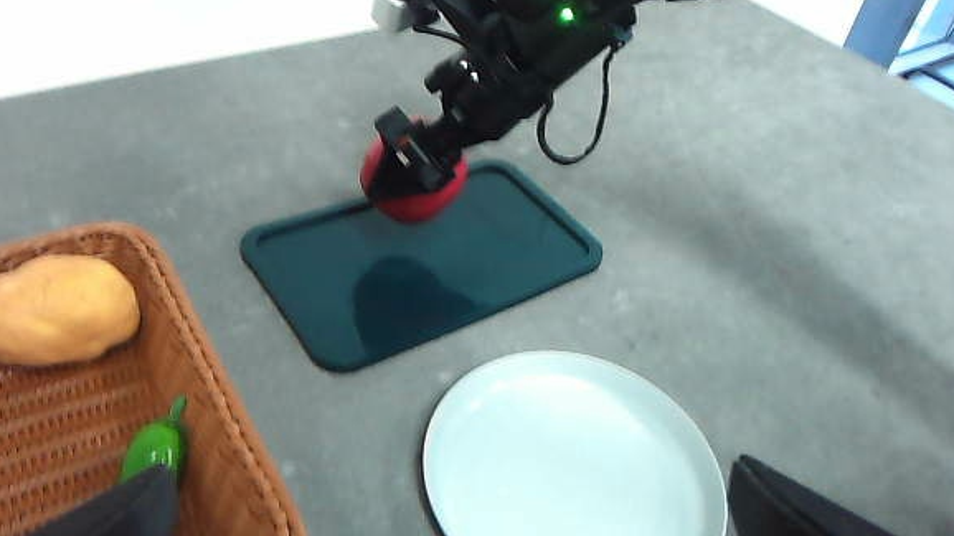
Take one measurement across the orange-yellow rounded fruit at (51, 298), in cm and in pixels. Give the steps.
True span ≈ 6.6 cm
Opposite edges: (51, 254), (51, 365)
Span in pixels = 365 − 254 = 111 px
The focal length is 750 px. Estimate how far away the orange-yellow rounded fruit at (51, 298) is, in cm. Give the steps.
Distance = focal length × true span / span in pixels = 750 × 6.6 / 111 = 44.6 cm
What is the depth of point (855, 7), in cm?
157.4
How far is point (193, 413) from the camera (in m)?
0.426
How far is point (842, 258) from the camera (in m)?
0.682
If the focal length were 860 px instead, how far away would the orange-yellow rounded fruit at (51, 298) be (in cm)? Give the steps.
Distance = focal length × true span / span in pixels = 860 × 6.6 / 111 = 51.1 cm
